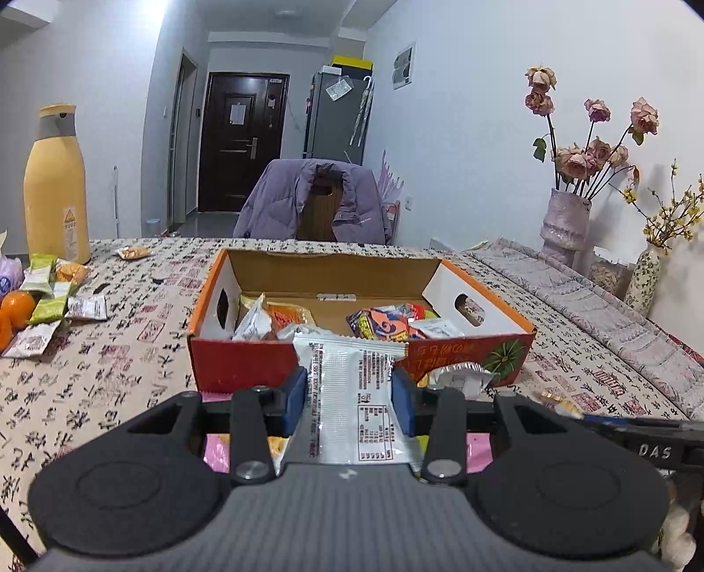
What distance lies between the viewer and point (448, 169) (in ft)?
5.242

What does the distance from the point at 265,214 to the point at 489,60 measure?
1.241 metres

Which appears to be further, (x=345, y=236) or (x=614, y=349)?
(x=345, y=236)

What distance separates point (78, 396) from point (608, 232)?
3.708 ft

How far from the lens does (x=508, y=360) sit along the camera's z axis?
12.17 inches

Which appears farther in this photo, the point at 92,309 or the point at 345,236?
the point at 345,236

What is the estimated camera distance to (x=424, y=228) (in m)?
1.874

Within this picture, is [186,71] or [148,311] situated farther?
[186,71]

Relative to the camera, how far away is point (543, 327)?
0.486 metres

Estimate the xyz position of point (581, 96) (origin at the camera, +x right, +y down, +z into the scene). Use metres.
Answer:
(0.746, -0.636, 0.715)

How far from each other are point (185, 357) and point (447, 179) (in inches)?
63.51

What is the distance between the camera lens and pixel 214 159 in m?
4.158

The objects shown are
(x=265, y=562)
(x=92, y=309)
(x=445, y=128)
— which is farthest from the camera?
(x=445, y=128)

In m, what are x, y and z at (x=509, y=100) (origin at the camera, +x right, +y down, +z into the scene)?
(0.662, -0.801, 1.072)

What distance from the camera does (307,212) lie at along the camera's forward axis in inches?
50.79

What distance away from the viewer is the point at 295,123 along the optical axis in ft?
14.008

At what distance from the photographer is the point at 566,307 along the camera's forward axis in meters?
0.548

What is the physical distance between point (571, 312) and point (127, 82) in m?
3.102

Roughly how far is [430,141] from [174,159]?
2.907 m

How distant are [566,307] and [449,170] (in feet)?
4.070

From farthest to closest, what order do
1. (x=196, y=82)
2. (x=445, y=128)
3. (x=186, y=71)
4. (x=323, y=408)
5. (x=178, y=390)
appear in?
(x=196, y=82) > (x=186, y=71) > (x=445, y=128) > (x=178, y=390) > (x=323, y=408)

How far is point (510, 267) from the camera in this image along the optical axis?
77.4 centimetres

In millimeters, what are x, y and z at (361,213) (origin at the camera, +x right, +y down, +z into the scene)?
(46, -325, 1306)
